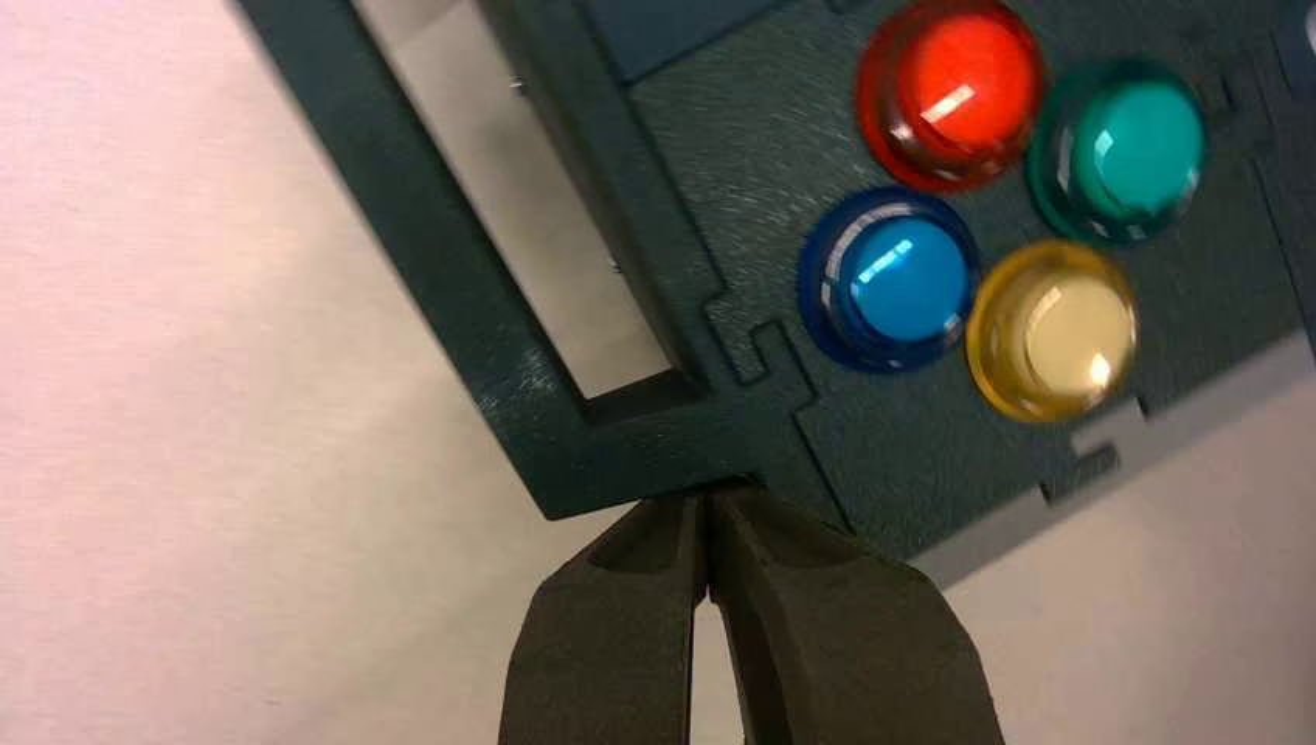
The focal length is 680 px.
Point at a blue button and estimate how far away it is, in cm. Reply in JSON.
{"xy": [911, 280], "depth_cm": 11.5}
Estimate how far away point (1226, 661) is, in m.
0.25
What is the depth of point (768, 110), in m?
0.12
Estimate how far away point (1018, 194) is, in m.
0.12
